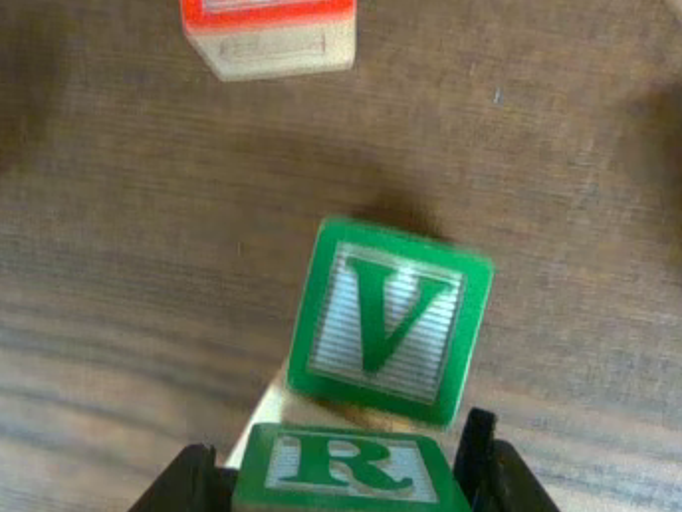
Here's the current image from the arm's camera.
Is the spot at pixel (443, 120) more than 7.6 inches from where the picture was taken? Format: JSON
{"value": false}
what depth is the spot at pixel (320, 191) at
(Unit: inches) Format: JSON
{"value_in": 5.5}
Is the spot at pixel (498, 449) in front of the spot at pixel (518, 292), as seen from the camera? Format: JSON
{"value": true}
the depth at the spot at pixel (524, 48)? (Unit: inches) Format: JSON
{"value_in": 5.4}
